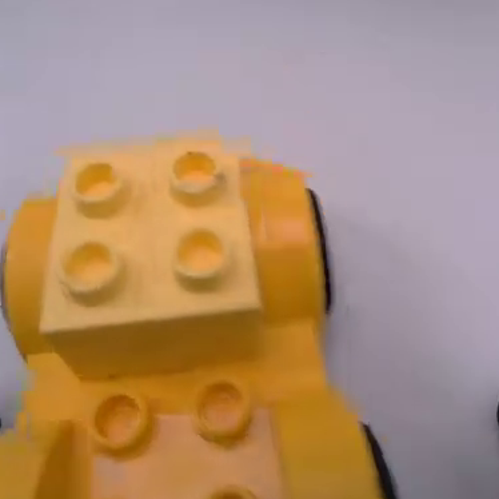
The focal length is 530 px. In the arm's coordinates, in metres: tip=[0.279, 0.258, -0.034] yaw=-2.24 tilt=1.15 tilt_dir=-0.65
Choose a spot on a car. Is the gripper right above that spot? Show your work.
Car: at (280, 339)
Going straight down, the gripper lands at: (245, 396)
Error right in the image ~ 0.007 m
Error up in the image ~ 0.004 m
Image right, in the arm's axes = (cos(yaw), sin(yaw)) = (cos(-2.24), sin(-2.24)) = (-0.620, -0.784)
Image up, in the arm's axes = (-sin(yaw), cos(yaw)) = (0.784, -0.620)
Move = error right * image right + error up * image up = 0.007 * (-0.620, -0.784) + 0.004 * (0.784, -0.620) = (-0.001, -0.008) m
Goal = tip + move = (0.279, 0.258) + (-0.001, -0.008) = (0.278, 0.250) m
Distance to move = sqrt((-0.001)**2 + (-0.008)**2) = 0.008 m
Lined up (within 0.02 m)? 0.008 < 0.02, so yes
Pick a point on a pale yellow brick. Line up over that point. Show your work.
Pale yellow brick: at (163, 236)
Going straight down, the gripper lands at: (245, 396)
Error right in the image ~ -0.011 m
Error up in the image ~ 0.013 m
Image right, in the arm's axes = (cos(yaw), sin(yaw)) = (cos(-2.24), sin(-2.24)) = (-0.620, -0.784)
Image up, in the arm's axes = (-sin(yaw), cos(yaw)) = (0.784, -0.620)
Move = error right * image right + error up * image up = -0.011 * (-0.620, -0.784) + 0.013 * (0.784, -0.620) = (0.017, 0.001) m
Goal = tip + move = (0.279, 0.258) + (0.017, 0.001) = (0.296, 0.259) m
Distance to move = sqrt(0.017**2 + 0.001**2) = 0.017 m
Already lined up (within 0.02 m)? 0.017 < 0.02, so yes
